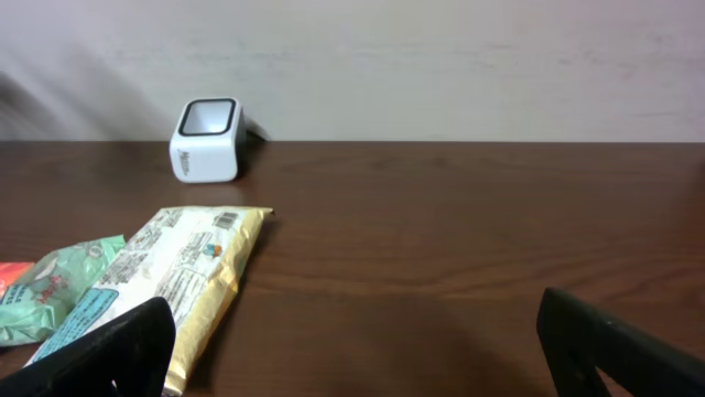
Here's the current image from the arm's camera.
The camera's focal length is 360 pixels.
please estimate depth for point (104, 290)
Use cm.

about 28.0 cm

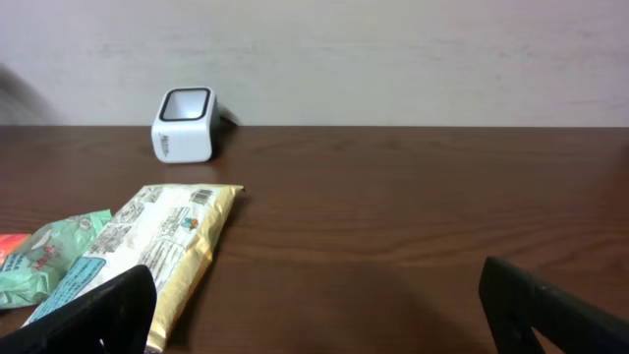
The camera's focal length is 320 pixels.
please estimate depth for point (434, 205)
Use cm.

about 38.6 cm

